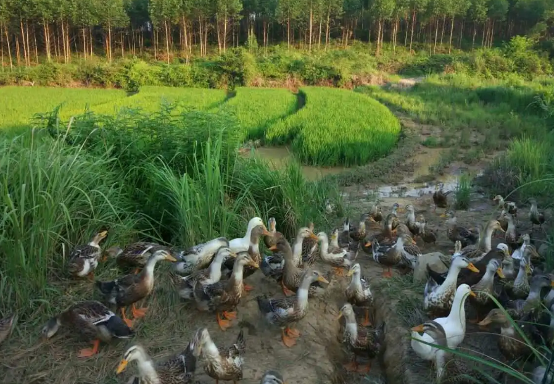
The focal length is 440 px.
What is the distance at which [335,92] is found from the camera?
25844mm

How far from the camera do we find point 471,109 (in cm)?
2119

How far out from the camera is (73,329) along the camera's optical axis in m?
3.84

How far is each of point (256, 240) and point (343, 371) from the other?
63.7 inches

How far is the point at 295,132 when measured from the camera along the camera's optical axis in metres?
15.3

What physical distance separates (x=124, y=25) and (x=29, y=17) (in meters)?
8.17

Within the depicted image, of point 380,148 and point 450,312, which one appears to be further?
point 380,148

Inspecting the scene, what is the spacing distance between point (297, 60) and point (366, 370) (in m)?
31.5

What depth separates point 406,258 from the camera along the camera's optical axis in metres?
5.61

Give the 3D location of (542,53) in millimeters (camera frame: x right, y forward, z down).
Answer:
(23584, 38781, -12299)

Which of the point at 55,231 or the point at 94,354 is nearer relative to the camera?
the point at 94,354

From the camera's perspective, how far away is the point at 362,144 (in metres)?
13.2

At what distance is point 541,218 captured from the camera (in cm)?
701

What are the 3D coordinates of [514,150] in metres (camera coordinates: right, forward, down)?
(5.74, 10.57, -1.01)

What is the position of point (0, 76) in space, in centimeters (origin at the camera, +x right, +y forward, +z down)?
(-1788, 2822, -747)

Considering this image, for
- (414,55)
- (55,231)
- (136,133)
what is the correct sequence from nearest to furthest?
(55,231)
(136,133)
(414,55)

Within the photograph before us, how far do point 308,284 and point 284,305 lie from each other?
324 mm

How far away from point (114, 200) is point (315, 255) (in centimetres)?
260

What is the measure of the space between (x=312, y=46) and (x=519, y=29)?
2766cm

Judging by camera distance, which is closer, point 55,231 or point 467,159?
point 55,231

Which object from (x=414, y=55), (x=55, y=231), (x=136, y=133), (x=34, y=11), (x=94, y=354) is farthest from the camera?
(x=414, y=55)

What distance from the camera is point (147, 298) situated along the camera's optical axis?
439 centimetres

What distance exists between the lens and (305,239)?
18.2ft
